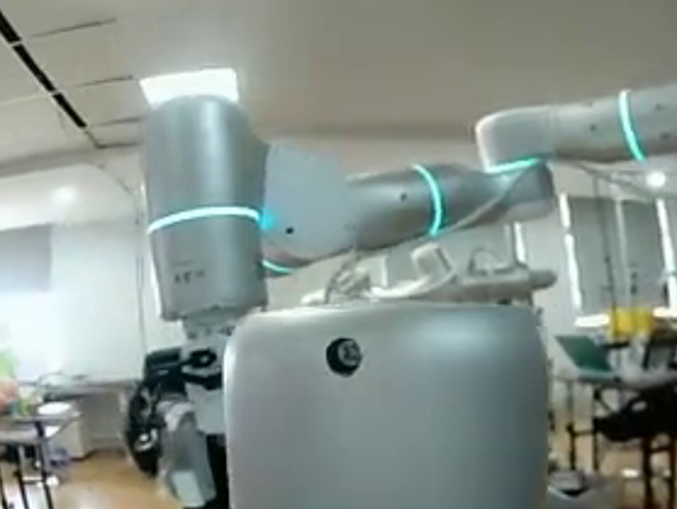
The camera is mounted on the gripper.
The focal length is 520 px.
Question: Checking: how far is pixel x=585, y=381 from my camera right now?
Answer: 2.12 m

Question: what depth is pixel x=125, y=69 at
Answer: 2.77 m

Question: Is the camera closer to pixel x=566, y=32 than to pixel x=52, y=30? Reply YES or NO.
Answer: NO

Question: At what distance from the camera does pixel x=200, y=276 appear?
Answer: 0.40 m

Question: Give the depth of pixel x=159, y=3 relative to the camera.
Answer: 2.23 m

